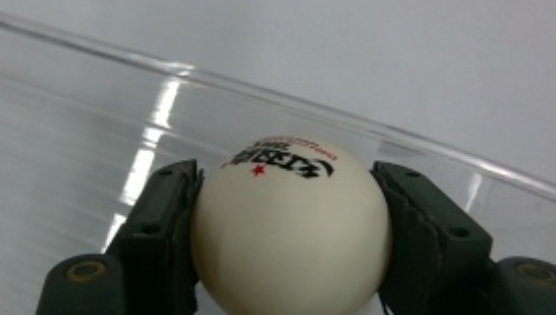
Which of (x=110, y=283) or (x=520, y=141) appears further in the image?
(x=520, y=141)

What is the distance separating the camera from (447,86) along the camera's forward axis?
170 mm

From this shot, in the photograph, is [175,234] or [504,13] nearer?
[175,234]

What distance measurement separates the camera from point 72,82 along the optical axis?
0.175m

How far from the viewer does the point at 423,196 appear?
0.084m

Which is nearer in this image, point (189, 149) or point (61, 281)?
point (61, 281)

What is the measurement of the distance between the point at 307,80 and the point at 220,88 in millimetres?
34

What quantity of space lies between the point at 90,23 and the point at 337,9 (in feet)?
0.327

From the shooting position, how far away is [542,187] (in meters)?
0.163

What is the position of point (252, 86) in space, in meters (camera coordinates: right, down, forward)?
(-0.010, -0.027, 0.172)

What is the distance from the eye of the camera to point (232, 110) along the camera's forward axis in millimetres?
171

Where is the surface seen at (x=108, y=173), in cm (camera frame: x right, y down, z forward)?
(-6.7, 0.6, 16.9)

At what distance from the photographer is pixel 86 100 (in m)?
0.173

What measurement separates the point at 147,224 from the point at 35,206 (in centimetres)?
12.1

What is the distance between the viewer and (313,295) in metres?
0.067

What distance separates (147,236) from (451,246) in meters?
0.049

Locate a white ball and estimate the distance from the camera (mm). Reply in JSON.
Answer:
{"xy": [291, 234], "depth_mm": 67}

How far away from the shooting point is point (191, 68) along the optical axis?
17.4cm
